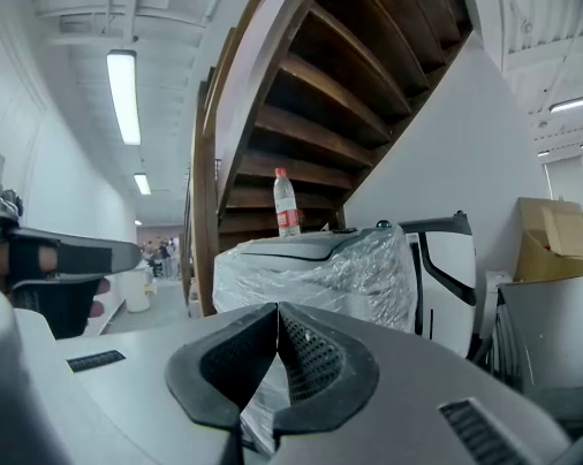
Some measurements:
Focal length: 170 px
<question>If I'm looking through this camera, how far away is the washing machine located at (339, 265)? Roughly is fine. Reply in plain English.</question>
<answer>Looking through the camera, the washing machine located at (339, 265) is about 12 in away.</answer>
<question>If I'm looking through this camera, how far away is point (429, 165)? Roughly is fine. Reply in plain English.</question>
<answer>Looking through the camera, point (429, 165) is about 42 in away.</answer>
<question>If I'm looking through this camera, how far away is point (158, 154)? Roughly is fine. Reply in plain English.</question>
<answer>Looking through the camera, point (158, 154) is about 79 in away.</answer>
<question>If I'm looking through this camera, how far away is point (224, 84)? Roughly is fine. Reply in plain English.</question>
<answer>Looking through the camera, point (224, 84) is about 29 in away.</answer>
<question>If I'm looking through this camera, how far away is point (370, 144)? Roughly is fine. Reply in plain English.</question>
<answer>Looking through the camera, point (370, 144) is about 49 in away.</answer>
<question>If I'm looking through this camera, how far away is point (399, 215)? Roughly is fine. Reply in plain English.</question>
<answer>Looking through the camera, point (399, 215) is about 51 in away.</answer>
